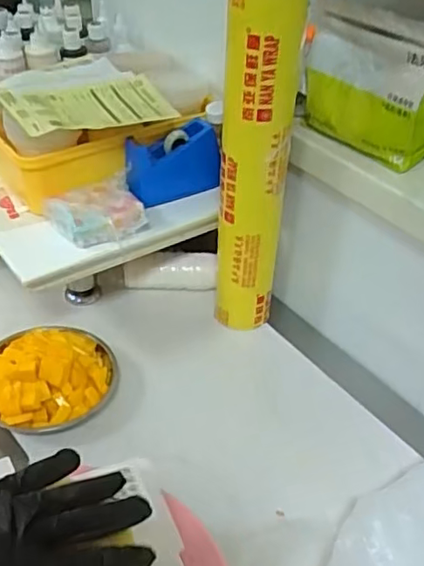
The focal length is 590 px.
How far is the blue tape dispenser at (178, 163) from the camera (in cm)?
84.4
